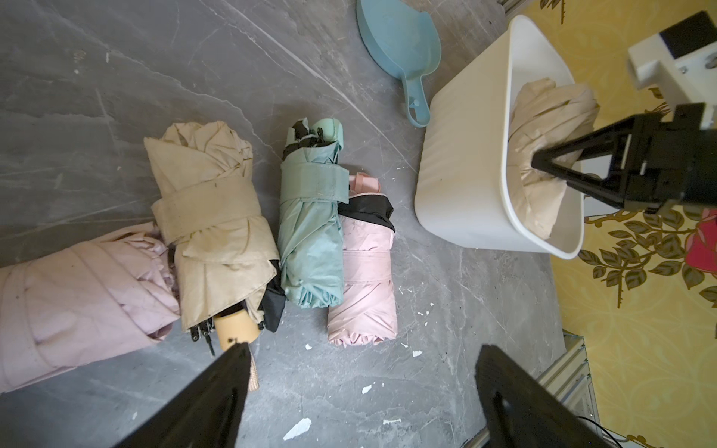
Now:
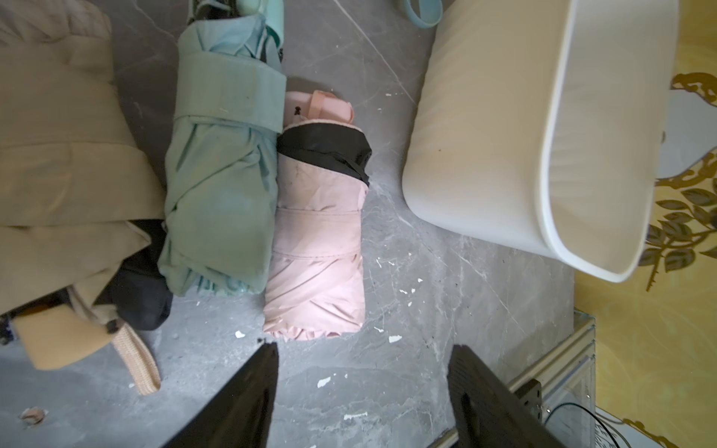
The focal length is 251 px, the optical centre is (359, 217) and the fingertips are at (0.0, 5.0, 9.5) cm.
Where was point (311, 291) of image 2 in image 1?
[364, 306]
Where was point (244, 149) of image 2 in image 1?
[330, 215]
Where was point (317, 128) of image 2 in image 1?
[365, 198]
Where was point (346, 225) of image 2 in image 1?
[384, 259]
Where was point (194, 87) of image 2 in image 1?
[302, 182]
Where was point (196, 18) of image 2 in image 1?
[301, 143]
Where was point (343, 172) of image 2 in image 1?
[381, 224]
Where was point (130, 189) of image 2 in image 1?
[269, 242]
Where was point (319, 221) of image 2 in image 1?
[368, 257]
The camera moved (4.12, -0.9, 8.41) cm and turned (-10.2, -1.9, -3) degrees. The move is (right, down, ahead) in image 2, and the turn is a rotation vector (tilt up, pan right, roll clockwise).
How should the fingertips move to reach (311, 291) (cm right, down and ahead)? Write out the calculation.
Same point in image 1: (364, 306)
Lens distortion: small
Corrected for the turn = (364, 306) rotated by (10.2, 1.9, 3) degrees = (369, 259)
Shift in x = 369 - 311 = 58 px
Pixels from centre = 369 - 359 = 10 px
Depth = (focal length · move right - pixels from centre · move ahead) / shift = (251 · 4.12 - 10 · 8.41) / 58 = (1034.12 - 84.1) / 58 = 950.02 / 58 = 16.4 cm
Right of the camera ≈ -3.1 cm
Down from the camera ≈ 4.5 cm
Offset = (right, down, depth) - fingertips = (-3.1, 4.5, 16.4) - (0.0, 5.0, 9.5) = (-3.1, -0.5, 6.9) cm
If I closed now, would that point be between the fingertips? no
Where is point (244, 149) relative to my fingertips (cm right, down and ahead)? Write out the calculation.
Same point in image 1: (330, 215)
Lens distortion: small
Corrected for the turn = (330, 215) rotated by (10.2, 1.9, 3) degrees = (339, 169)
Shift in x = 339 - 244 = 95 px
Pixels from centre = 339 - 359 = -20 px
Depth = (focal length · move right - pixels from centre · move ahead) / shift = (251 · 4.12 - (-20) · 8.41) / 95 = (1034.12 - (-168.2)) / 95 = 1202.32 / 95 = 12.7 cm
Right of the camera ≈ -5.8 cm
Down from the camera ≈ -3.2 cm
Offset = (right, down, depth) - fingertips = (-5.8, -3.2, 12.7) - (0.0, 5.0, 9.5) = (-5.8, -8.2, 3.2) cm
If I closed now, would that point be between the fingertips? no
